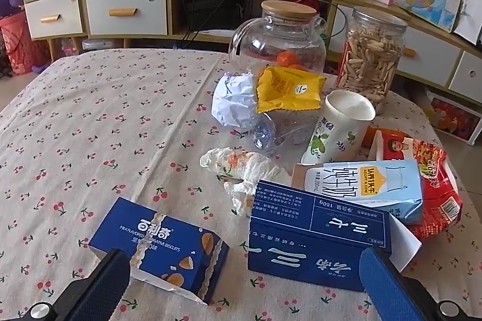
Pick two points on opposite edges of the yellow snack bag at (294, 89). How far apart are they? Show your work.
Actual size ≈ 6.7 cm
Endpoints: (257, 89), (321, 90)
Size in the image = √((321 − 257)² + (90 − 89)²) = 64 px
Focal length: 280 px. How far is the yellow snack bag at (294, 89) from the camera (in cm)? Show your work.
Depth = focal length × actual size / size in the image = 280 × 6.7 / 64 = 29.3 cm
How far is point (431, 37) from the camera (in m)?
0.713
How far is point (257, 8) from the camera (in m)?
0.891
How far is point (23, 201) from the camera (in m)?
0.240
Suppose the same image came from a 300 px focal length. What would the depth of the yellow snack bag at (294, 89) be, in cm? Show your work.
Depth = focal length × actual size / size in the image = 300 × 6.7 / 64 = 31.4 cm
